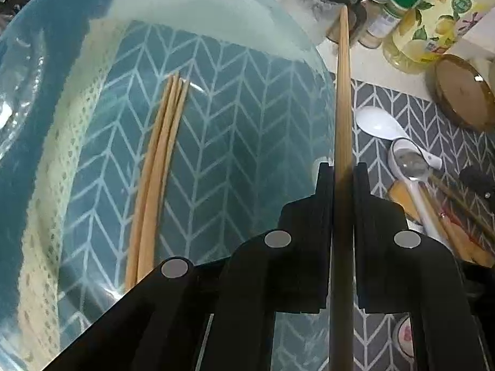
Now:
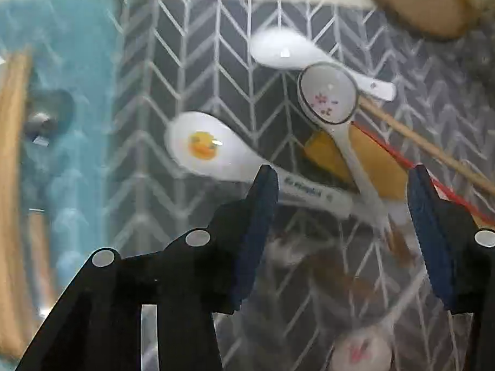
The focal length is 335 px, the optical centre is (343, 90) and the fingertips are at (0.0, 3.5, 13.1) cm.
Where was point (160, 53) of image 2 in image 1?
[295, 108]
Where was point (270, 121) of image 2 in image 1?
[368, 171]
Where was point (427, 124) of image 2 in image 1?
[459, 188]
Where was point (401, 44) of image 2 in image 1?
[446, 130]
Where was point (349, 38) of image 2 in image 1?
[416, 120]
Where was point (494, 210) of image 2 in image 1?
out of view
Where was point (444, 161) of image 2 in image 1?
[468, 215]
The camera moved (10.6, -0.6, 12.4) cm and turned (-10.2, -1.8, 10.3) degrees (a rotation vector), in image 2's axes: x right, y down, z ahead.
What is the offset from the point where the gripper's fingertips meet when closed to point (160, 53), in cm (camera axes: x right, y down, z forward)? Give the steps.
In image 1: (295, 108)
Lens distortion: too large to triangulate
Depth ≈ 23.8 cm
Right of the camera ≈ -14.7 cm
Down from the camera ≈ -3.0 cm
From the fingertips = (right, down, depth) − fingertips = (-14.7, -3.0, 23.8) − (0.0, 3.5, 13.1) = (-14.7, -6.5, 10.7) cm
Between the fingers? no
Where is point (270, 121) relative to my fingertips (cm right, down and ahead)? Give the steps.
In image 1: (368, 171)
Lens distortion: small
With the camera's turn undone = (368, 171) rotated by (10.2, 1.8, -10.3) degrees = (386, 104)
Shift in x = 386 − 270 = 116 px
Pixels from centre = 386 − 343 = 43 px
Depth = (focal length × move right − pixels from centre × move ahead) / shift = (335 × 10.6 − 43 × 12.4) / 116 = (3551 − 533.2) / 116 = 3017.8 / 116 = 26.0 cm
Right of the camera ≈ -5.8 cm
Down from the camera ≈ 2.5 cm
From the fingertips = (right, down, depth) − fingertips = (-5.8, 2.5, 26.0) − (0.0, 3.5, 13.1) = (-5.8, -1.0, 12.9) cm
Between the fingers? no
